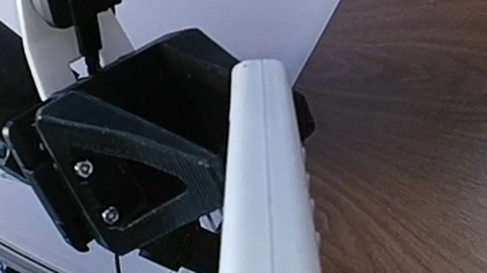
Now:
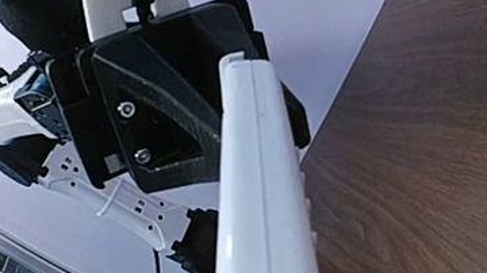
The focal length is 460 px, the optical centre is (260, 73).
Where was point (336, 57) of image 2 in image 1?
[297, 38]
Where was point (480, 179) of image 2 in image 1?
[451, 174]
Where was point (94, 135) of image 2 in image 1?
moved
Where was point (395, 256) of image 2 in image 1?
[362, 249]
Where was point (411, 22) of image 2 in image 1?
[378, 7]
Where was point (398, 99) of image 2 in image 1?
[363, 86]
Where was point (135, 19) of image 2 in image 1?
moved
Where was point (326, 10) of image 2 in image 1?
out of view
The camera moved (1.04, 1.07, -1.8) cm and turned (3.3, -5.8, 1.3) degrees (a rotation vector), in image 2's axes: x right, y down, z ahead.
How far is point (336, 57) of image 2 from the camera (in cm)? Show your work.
Same point in image 1: (297, 38)
Lens distortion: small
With the camera's turn undone = (297, 38) rotated by (-3.3, 5.8, -1.3) degrees = (344, 63)
Shift in x = 344 - 336 = 8 px, too small to triangulate
Estimated depth ≈ 83.7 cm
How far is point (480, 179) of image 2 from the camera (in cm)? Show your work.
Same point in image 1: (451, 174)
Lens distortion: too large to triangulate
Estimated depth ≈ 33.8 cm
